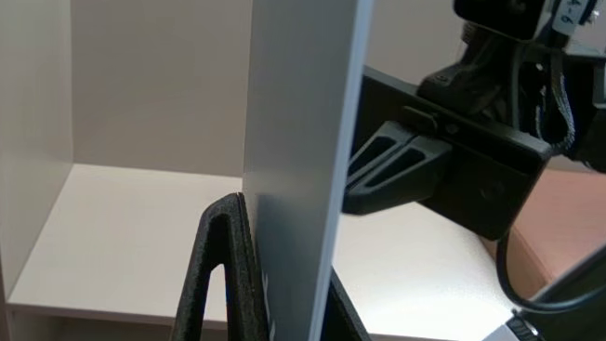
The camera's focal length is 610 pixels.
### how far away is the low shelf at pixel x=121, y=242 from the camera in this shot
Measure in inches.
I'd estimate 41.3 inches.

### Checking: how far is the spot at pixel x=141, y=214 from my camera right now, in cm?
Roughly 114.2 centimetres from the viewpoint.

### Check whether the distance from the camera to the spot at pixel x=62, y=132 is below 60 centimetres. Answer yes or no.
No.

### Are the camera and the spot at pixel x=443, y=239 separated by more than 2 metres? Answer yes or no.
No.

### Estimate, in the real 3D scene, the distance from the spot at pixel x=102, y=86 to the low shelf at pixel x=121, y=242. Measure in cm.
Somewhere around 34.6 centimetres.

